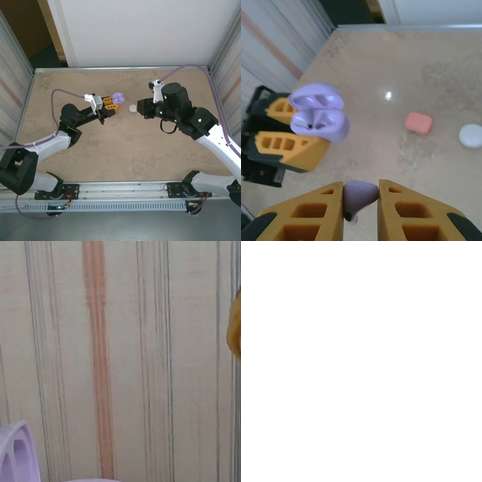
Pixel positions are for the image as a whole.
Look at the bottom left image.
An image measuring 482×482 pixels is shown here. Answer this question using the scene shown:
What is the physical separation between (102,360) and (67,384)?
79 mm

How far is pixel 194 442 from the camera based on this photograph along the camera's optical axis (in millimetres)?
734

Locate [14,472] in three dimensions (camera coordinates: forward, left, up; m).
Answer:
(0.075, 0.018, -0.019)

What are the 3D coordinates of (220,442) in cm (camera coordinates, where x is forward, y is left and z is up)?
(72.2, -16.2, -13.2)

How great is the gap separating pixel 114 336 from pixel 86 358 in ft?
0.209

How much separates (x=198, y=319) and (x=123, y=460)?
273mm

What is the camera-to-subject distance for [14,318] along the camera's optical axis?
0.796 metres

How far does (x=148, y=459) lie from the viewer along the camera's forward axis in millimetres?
763

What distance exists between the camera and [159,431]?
0.749m

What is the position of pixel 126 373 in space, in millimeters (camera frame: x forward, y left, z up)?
(753, -9, -23)

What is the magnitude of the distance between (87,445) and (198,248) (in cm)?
37.7

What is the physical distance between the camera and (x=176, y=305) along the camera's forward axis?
0.713 metres

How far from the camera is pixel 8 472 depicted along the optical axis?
7.3 cm

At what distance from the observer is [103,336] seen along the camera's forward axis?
0.755 m

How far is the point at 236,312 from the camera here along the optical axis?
0.552ft

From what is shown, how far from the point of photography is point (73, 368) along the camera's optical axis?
0.779 metres
